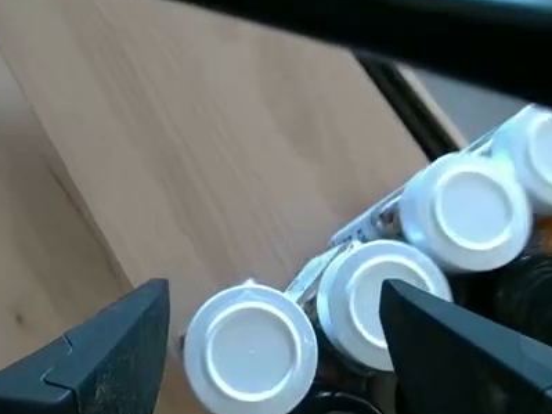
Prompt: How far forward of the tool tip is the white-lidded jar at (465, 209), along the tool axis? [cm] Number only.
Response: 5.8

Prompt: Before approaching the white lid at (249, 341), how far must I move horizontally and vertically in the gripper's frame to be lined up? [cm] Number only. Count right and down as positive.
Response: -0.6, 3.3

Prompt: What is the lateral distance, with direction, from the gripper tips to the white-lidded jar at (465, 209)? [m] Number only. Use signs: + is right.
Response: 0.073

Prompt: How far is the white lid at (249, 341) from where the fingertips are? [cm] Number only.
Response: 4.4

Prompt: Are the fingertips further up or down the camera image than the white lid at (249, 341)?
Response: up

